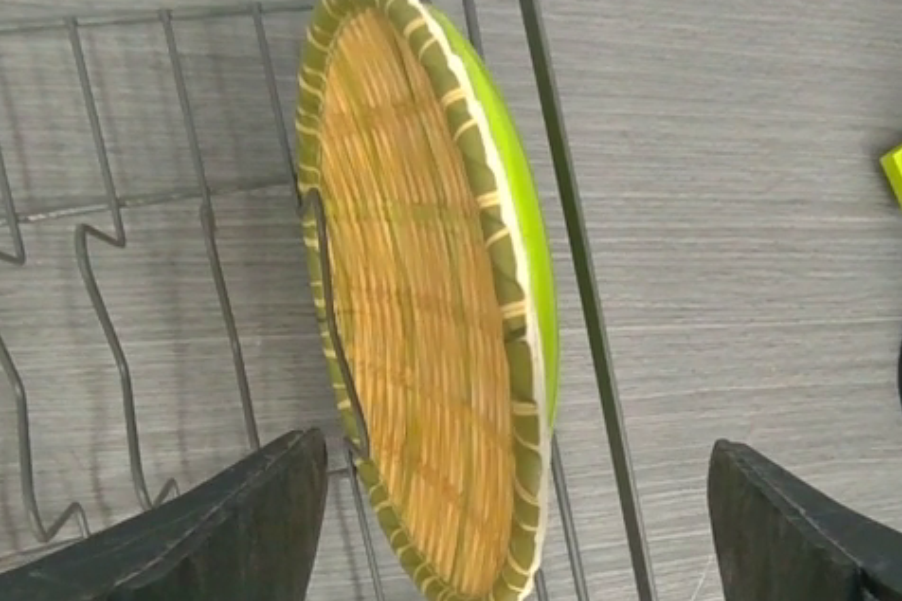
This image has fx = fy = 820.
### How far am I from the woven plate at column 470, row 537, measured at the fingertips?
Around 7 cm to the woven plate.

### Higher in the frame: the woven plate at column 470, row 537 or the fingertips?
In the frame, the fingertips appear higher than the woven plate at column 470, row 537.

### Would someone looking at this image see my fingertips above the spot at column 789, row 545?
Yes.

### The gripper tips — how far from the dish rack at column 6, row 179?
Distance is 24 cm.

